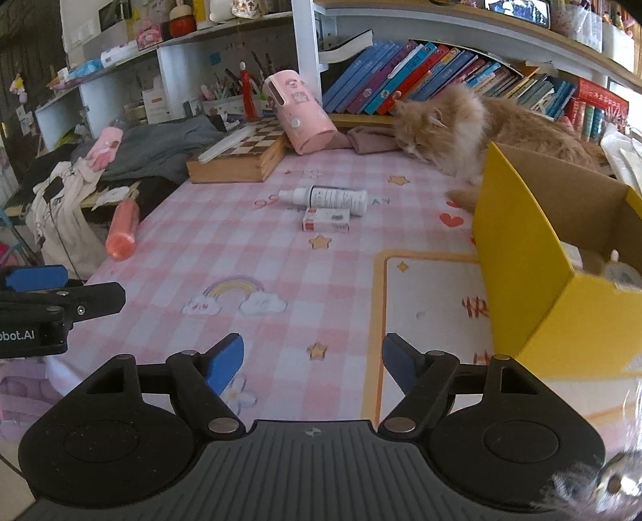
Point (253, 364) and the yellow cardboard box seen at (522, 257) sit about 0.228 m from each other.
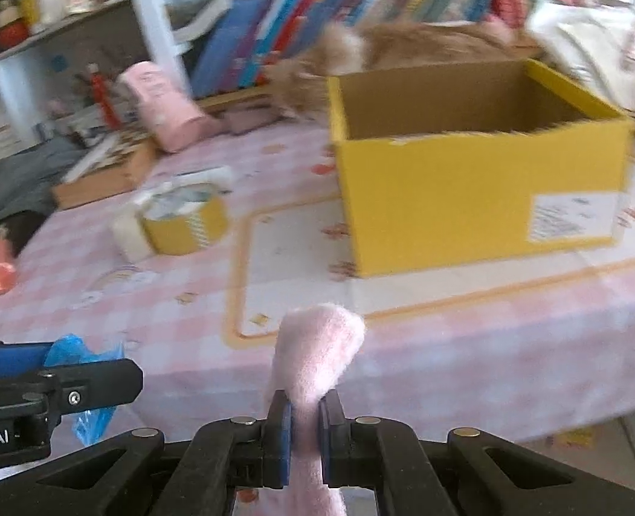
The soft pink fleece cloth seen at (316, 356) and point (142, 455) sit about 0.065 m from each other.
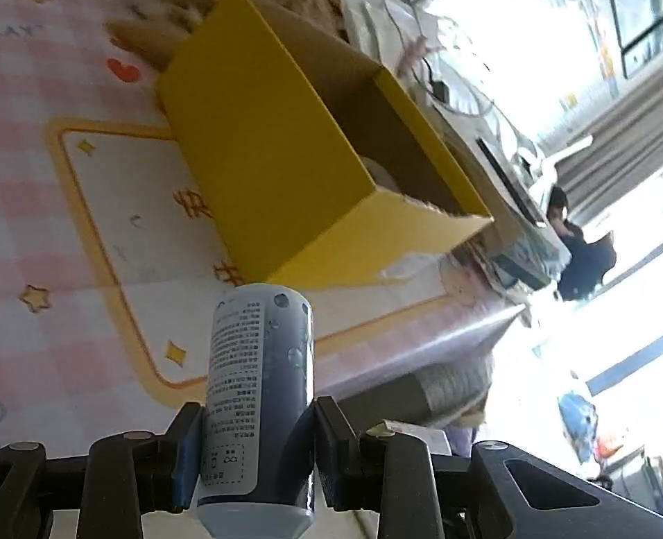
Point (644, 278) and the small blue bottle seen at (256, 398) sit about 4.211 m from each other.
